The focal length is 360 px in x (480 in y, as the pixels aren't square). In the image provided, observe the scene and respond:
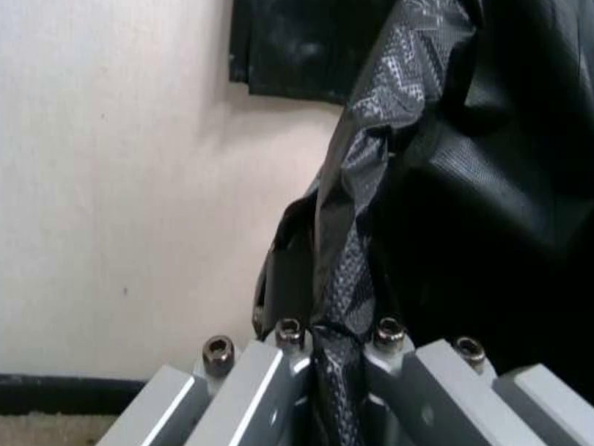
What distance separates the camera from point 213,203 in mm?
386

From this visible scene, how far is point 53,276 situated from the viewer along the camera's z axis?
1.262 feet

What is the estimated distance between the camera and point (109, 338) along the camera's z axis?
43.5 cm

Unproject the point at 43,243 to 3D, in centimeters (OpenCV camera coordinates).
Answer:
(-26.7, 1.7, 36.6)

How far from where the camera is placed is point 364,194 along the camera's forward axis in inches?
4.48

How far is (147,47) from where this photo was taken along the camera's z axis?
1.018 feet

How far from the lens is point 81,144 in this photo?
333mm

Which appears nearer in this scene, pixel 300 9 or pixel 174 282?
pixel 300 9

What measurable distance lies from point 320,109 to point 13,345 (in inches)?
16.31

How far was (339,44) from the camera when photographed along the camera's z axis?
12.75 inches

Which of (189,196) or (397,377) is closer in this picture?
(397,377)

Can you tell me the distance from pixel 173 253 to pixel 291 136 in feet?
0.546

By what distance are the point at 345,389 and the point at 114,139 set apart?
0.317 meters

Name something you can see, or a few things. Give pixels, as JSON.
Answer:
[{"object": "trash bag", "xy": [446, 154]}]

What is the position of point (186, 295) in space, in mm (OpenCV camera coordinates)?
(-134, 66, 431)

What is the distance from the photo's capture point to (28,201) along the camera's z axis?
0.345m

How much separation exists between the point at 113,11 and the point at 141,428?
0.981 ft
